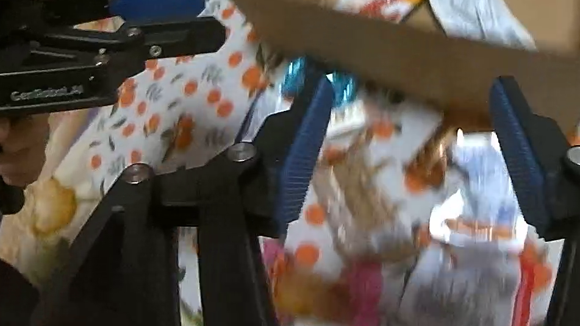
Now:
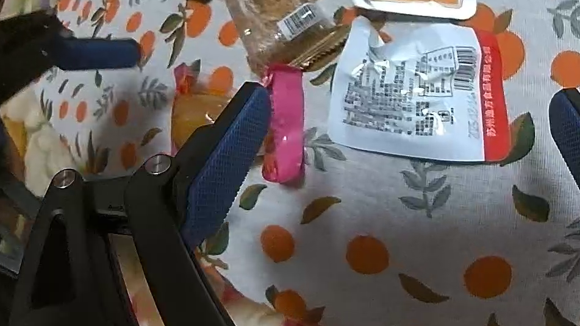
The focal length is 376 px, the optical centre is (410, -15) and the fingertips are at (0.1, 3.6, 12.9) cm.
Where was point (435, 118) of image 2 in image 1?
[481, 321]
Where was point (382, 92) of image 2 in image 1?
[446, 301]
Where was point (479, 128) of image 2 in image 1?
[509, 325]
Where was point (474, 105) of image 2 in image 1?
[509, 311]
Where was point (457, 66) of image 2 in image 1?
[502, 290]
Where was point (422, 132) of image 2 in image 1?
out of view
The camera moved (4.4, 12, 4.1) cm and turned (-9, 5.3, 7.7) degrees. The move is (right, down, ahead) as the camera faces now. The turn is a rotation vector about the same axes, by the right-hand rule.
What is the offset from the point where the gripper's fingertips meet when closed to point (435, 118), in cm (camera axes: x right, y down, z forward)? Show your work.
Same point in image 1: (481, 321)
Lens distortion: too large to triangulate
Depth: about 15.7 cm
Right of the camera: about 1.1 cm
Down from the camera: about 5.8 cm
From the fingertips = (right, down, depth) - fingertips = (1.1, 5.8, 15.7) - (0.1, 3.6, 12.9) = (1.0, 2.2, 2.8) cm
Would the fingertips close on that exact spot? no
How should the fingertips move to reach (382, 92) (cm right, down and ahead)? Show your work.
Same point in image 1: (446, 301)
Lens distortion: too large to triangulate
Depth: about 16.7 cm
Right of the camera: about -1.3 cm
Down from the camera: about 4.9 cm
From the fingertips = (right, down, depth) - fingertips = (-1.3, 4.9, 16.7) - (0.1, 3.6, 12.9) = (-1.4, 1.3, 3.8) cm
Would the fingertips close on that exact spot? no
